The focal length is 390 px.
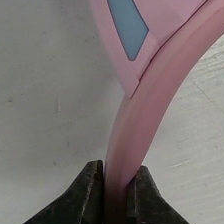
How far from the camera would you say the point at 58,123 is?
0.169 meters

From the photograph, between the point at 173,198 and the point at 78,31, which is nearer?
the point at 78,31

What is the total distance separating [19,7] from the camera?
149 mm

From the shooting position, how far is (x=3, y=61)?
0.516ft

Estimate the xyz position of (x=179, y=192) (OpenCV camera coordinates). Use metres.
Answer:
(0.033, 0.039, 0.187)

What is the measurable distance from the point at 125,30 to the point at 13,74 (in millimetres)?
64

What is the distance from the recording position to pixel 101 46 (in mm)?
156

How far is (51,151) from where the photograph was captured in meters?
0.175

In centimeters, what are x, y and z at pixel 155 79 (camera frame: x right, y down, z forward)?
(1.3, -0.9, 11.5)

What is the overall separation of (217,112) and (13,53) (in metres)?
0.088

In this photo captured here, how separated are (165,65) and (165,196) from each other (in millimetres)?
93

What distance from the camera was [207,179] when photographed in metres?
0.184

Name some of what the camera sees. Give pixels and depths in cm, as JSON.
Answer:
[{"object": "pink cat-ear headband", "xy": [161, 47], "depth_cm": 11.5}]

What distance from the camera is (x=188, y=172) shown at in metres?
0.182

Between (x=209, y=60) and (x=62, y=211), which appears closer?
(x=62, y=211)

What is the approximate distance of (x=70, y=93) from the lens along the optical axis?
0.164 metres

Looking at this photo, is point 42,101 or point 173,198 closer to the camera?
point 42,101

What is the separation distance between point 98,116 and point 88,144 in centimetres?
1.4
